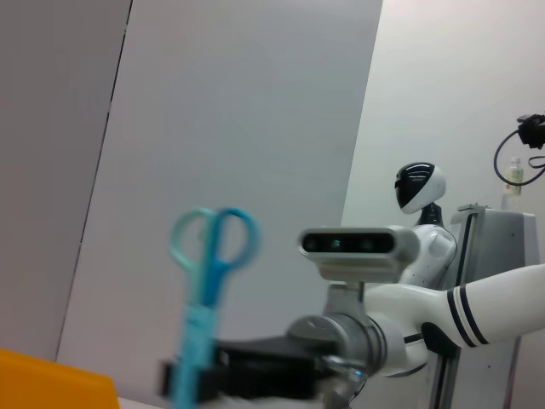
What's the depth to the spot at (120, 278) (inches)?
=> 32.6 in or so.
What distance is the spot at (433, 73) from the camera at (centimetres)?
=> I'd say 252.8 cm.
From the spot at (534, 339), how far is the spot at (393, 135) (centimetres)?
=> About 123.0 cm.
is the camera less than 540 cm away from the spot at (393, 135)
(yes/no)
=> yes
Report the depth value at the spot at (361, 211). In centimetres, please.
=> I'd say 256.8 cm.
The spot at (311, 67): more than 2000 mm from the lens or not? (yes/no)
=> no
